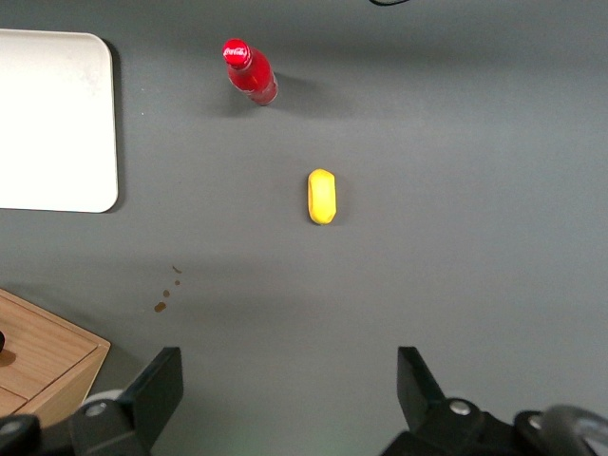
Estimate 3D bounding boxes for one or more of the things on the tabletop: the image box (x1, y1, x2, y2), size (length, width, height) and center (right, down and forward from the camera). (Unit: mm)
1. red bottle: [222, 39, 277, 105], [45, 43, 177], [-60, -188, 467] mm
2. yellow block: [308, 169, 336, 225], [82, 40, 41], [28, -48, 560] mm

